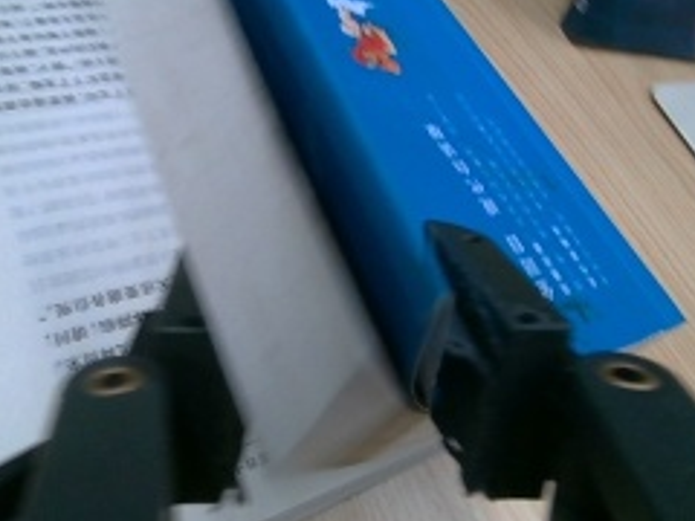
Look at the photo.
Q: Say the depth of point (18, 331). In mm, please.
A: 144
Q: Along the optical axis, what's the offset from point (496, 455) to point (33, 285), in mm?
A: 69
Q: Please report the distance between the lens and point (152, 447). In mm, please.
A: 60
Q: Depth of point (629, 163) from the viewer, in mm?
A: 251
